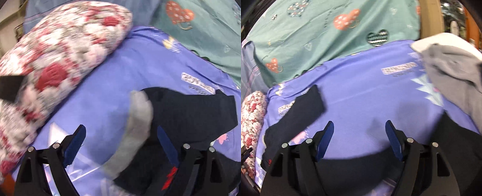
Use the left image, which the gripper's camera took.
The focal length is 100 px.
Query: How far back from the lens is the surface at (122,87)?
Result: about 285 mm
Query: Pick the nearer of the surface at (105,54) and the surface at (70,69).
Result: the surface at (70,69)
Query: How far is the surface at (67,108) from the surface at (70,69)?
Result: about 98 mm
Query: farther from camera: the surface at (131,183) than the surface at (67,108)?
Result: no
